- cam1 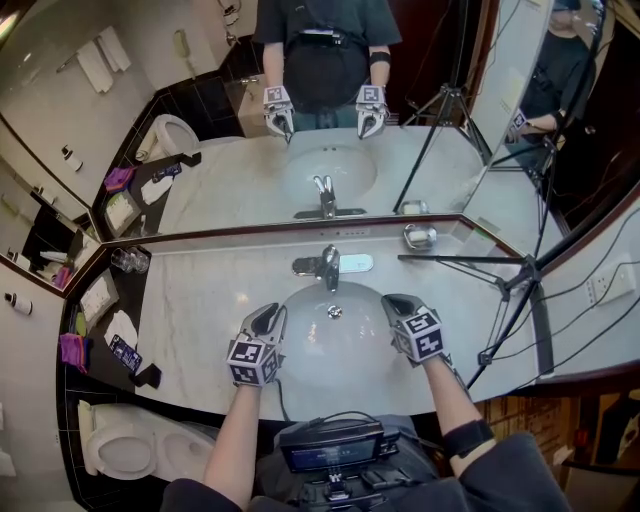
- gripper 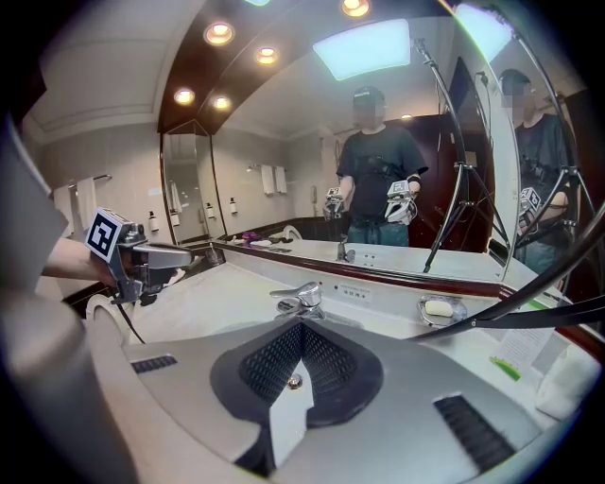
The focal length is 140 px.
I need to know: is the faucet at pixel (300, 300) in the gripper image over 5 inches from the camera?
yes
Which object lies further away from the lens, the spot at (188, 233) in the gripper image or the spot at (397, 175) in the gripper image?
the spot at (188, 233) in the gripper image
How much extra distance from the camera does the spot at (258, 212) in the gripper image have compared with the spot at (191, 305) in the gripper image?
about 49.1 inches
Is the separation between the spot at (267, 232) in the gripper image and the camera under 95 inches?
yes
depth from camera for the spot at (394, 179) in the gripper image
about 27.1 inches
